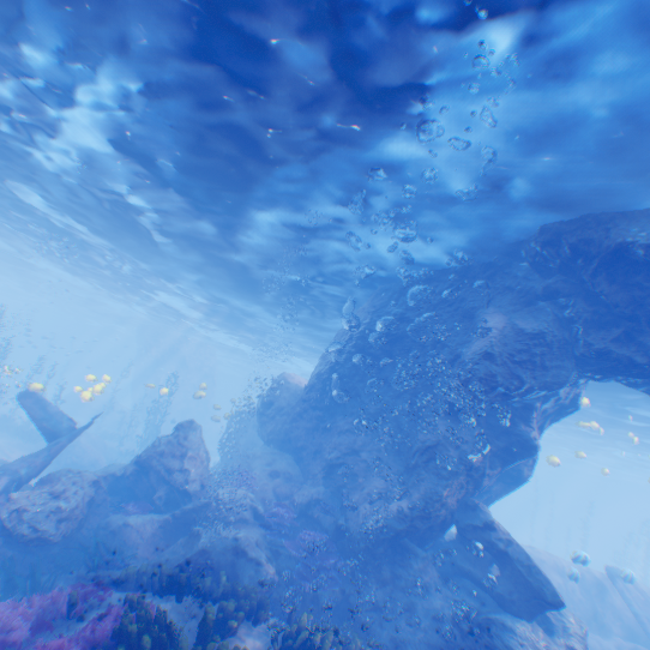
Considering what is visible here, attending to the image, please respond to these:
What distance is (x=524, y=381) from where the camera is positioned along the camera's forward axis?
35.3ft

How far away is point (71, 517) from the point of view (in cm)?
1067

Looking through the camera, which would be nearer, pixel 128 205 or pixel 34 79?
pixel 34 79

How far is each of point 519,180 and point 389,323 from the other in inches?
270

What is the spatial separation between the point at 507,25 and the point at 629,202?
4.96 meters

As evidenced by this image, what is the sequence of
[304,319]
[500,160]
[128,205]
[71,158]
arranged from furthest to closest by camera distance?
[304,319] > [128,205] > [71,158] > [500,160]

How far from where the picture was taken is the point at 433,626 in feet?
32.9

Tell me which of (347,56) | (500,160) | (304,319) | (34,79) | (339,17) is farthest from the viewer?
(304,319)

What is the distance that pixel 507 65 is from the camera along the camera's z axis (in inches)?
260

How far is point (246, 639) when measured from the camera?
7.83 m

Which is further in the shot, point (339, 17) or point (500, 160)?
point (500, 160)

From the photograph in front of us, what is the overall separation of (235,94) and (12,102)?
7.72 m

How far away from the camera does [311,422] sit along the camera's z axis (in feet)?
54.6

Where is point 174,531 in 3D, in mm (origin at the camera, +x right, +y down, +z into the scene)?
(-5240, 7198, 12844)

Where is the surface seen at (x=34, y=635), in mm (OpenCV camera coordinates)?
(-5772, 6153, 7149)

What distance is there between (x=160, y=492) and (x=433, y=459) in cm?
981

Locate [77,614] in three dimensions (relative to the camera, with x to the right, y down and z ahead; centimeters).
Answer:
(-543, 635, 794)

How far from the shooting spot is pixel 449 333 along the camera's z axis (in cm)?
1291

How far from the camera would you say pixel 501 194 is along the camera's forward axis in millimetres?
9462

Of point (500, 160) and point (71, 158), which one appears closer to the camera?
point (500, 160)

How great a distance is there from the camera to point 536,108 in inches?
282

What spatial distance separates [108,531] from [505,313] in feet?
46.8

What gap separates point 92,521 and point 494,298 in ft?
49.7
